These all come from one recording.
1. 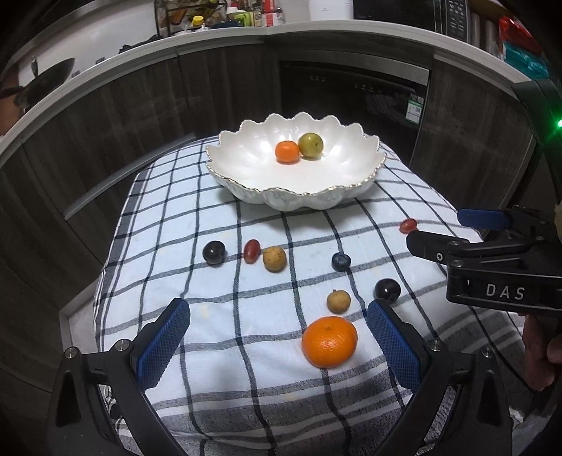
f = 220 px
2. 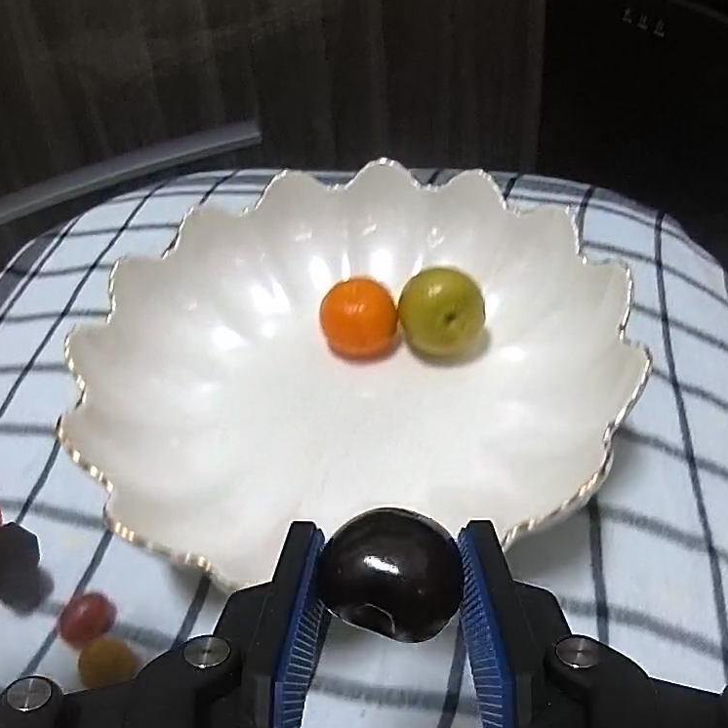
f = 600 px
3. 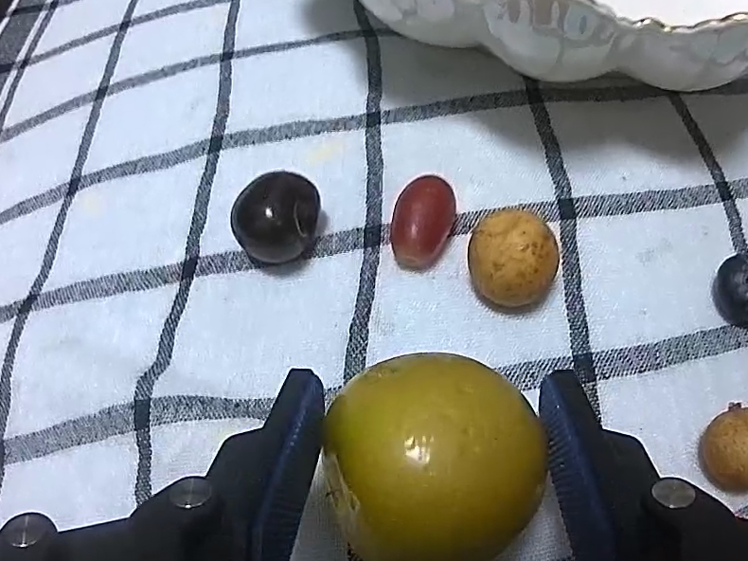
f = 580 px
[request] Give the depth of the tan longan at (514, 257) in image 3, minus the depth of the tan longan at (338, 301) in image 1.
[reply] -3.8cm
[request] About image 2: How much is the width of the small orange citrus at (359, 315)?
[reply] around 4.3cm
